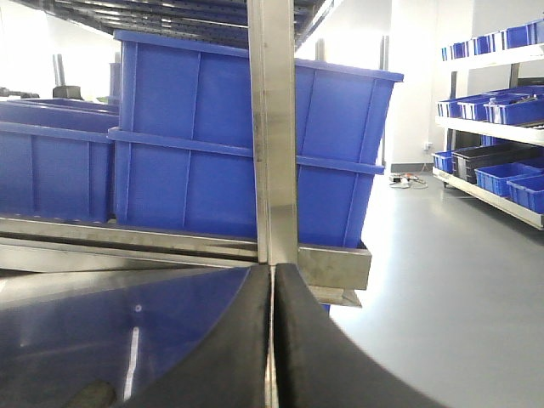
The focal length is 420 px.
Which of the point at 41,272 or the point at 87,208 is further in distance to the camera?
the point at 87,208

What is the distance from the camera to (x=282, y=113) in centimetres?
60.0

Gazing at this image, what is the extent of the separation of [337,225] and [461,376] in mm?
1095

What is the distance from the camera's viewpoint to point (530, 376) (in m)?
1.48

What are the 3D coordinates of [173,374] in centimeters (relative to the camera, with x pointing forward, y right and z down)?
(6.5, -1.5, 2.8)

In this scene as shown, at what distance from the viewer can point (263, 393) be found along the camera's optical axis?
64 millimetres

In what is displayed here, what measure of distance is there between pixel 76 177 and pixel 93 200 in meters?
0.05

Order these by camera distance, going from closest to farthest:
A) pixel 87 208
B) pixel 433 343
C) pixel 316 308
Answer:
pixel 316 308, pixel 87 208, pixel 433 343

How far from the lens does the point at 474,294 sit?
6.734ft

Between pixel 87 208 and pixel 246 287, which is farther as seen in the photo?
pixel 87 208

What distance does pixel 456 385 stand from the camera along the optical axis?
1.45 meters

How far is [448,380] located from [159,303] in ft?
4.25

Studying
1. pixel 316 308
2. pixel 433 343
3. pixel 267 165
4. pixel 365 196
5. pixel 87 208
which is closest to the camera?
pixel 316 308

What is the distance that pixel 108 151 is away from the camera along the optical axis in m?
0.74

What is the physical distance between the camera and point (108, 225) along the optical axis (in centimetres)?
70.2

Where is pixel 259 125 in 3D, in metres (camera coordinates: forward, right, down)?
(0.611, -0.019, -0.094)

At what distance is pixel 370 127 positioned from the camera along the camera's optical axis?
70.1 cm

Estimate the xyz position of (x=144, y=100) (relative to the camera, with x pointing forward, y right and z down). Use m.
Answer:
(0.689, -0.207, -0.146)

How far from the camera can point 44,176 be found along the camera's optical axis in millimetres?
756

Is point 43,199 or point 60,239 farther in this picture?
point 43,199

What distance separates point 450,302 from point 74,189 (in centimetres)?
178.4

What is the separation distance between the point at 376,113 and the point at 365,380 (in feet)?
2.20

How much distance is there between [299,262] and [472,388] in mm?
1101
